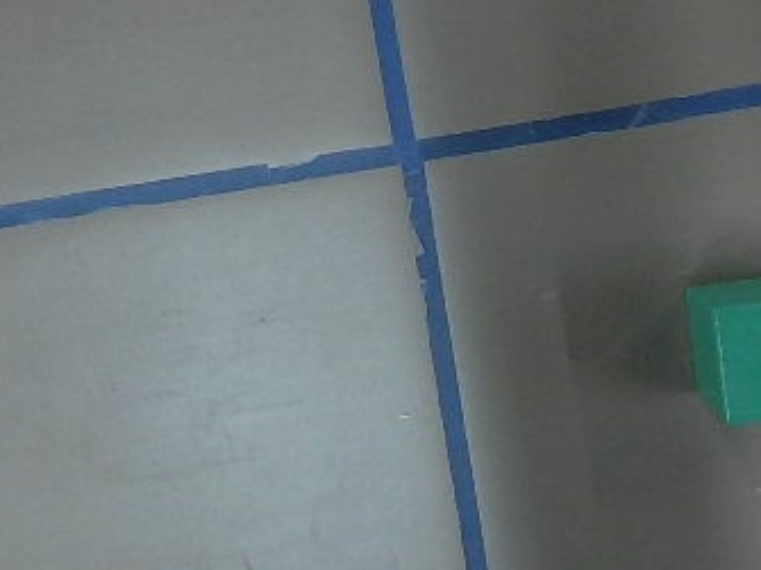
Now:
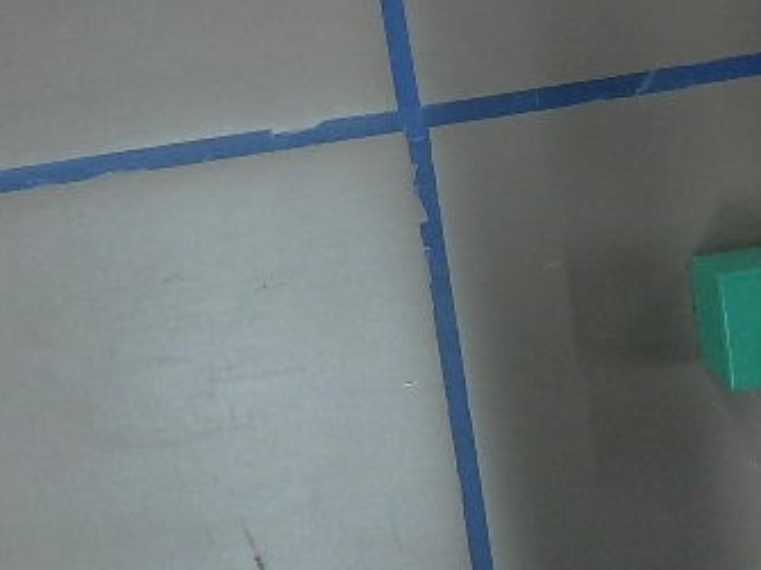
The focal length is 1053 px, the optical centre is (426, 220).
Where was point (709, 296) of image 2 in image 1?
[704, 330]
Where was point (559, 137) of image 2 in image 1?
[554, 170]
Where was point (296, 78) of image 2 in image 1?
[292, 113]
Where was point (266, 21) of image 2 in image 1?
[262, 57]
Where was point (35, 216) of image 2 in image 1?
[33, 252]
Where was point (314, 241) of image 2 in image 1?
[311, 275]
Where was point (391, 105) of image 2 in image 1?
[387, 139]
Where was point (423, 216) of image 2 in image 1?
[419, 249]
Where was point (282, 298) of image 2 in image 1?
[280, 332]
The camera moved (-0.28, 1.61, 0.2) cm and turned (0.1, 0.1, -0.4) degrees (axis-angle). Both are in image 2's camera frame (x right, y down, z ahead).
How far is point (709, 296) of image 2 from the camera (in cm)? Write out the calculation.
Match in image 1: (704, 330)
Lens distortion: small
Corrected for the turn = (704, 330) rotated by (-0.1, -0.1, 0.4) degrees = (701, 334)
Parallax in y = 334 − 296 = 38 px
Pixels from centre = 334 − 220 = 114 px
Depth = (focal length × move down − pixels from centre × move ahead) ÷ parallax = (1053 × 1.61 − 114 × 0.2) ÷ 38 = (1695.33 − 22.8) ÷ 38 = 1672.53 ÷ 38 = 44.0 cm
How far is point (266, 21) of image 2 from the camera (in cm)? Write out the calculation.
Match in image 1: (262, 57)
Lens distortion: small
Corrected for the turn = (262, 57) rotated by (-0.1, -0.1, 0.4) degrees = (261, 58)
Parallax in y = 58 − 21 = 37 px
Pixels from centre = 58 − 220 = -162 px
Depth = (focal length × move down − pixels from centre × move ahead) ÷ parallax = (1053 × 1.61 − (-162) × 0.2) ÷ 37 = (1695.33 − (-32.4)) ÷ 37 = 1727.73 ÷ 37 = 46.7 cm
